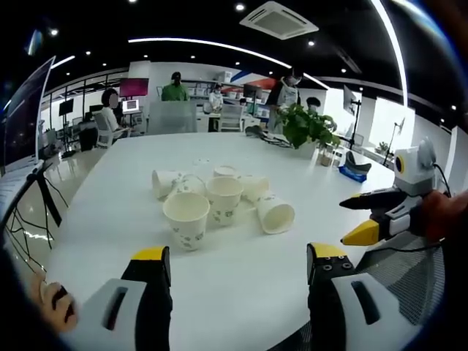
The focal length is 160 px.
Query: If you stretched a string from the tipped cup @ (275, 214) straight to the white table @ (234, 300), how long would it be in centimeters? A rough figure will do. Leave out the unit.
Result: 18
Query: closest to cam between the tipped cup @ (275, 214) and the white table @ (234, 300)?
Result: white table
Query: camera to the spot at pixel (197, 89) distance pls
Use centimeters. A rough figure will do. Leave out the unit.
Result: 407
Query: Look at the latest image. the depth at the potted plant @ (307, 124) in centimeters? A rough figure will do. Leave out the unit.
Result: 74
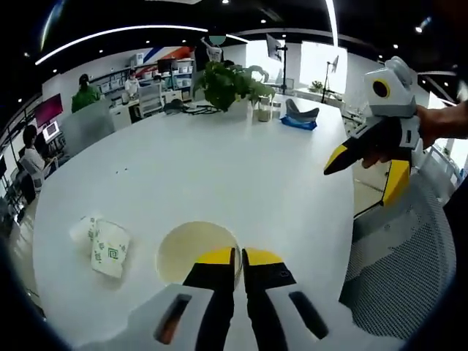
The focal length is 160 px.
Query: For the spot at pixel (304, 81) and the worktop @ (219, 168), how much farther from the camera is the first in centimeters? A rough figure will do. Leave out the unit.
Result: 377
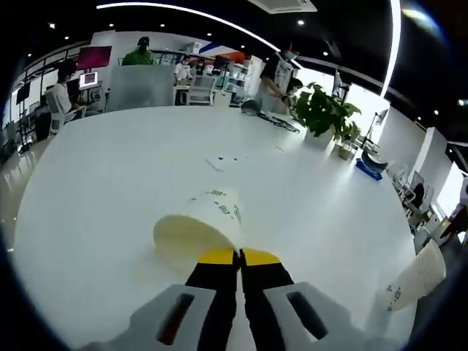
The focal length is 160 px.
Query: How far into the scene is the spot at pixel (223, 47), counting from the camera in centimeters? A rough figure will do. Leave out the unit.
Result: 406
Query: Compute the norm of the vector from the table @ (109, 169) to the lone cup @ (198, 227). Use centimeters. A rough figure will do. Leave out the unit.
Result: 24
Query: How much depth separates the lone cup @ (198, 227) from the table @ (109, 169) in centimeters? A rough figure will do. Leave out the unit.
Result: 11
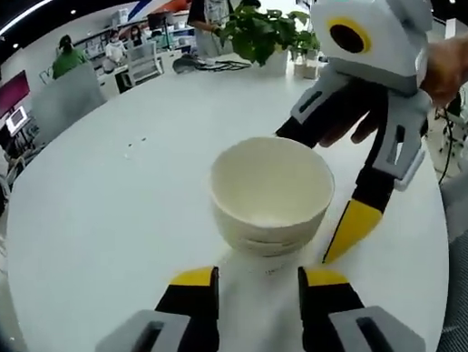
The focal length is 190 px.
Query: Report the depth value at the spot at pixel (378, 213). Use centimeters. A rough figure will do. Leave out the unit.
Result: 9
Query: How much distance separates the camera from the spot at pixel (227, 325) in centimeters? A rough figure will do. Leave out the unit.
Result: 14
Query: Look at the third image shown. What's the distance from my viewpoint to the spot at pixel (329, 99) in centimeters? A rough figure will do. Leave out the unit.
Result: 53
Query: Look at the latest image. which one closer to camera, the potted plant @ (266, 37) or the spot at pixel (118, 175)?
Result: spot at pixel (118, 175)
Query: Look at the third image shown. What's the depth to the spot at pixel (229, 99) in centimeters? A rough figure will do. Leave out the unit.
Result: 280
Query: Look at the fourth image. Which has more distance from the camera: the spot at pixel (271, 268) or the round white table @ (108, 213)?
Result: round white table @ (108, 213)
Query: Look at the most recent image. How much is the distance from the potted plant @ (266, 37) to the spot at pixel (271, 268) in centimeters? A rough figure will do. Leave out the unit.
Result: 67
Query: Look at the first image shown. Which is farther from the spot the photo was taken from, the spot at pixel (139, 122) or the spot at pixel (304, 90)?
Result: spot at pixel (304, 90)
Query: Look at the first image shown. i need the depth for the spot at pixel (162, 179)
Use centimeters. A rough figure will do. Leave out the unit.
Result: 34
